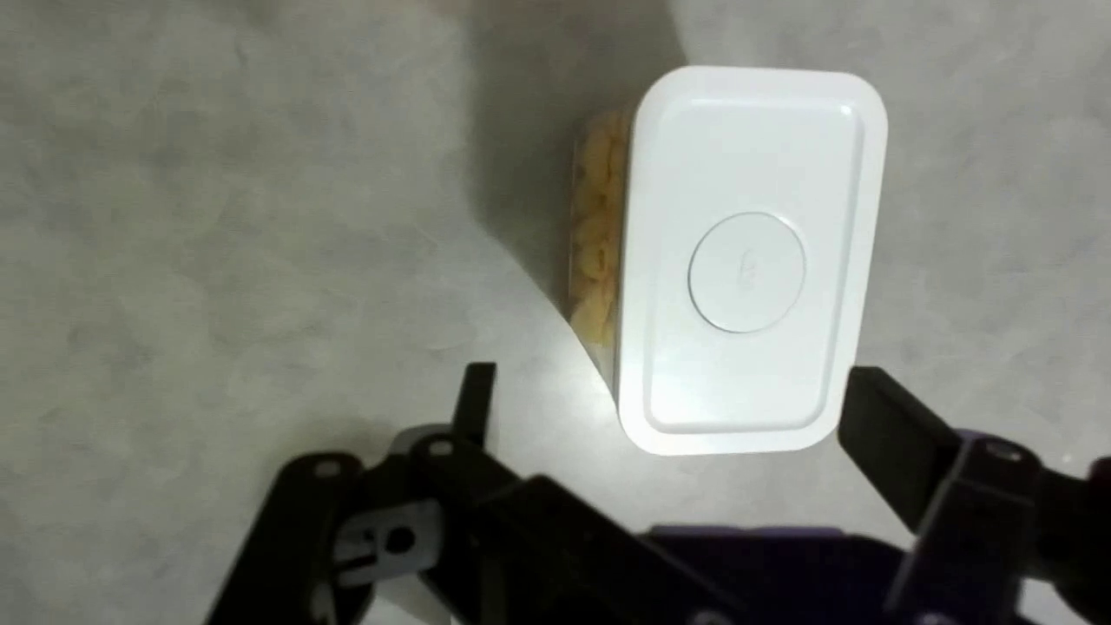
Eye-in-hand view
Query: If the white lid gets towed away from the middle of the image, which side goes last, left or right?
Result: left
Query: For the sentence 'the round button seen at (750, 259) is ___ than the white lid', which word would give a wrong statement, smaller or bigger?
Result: bigger
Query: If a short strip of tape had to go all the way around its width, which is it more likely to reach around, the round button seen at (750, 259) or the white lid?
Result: the round button
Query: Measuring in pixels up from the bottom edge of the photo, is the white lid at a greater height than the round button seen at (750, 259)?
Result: yes
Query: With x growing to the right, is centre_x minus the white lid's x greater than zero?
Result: no
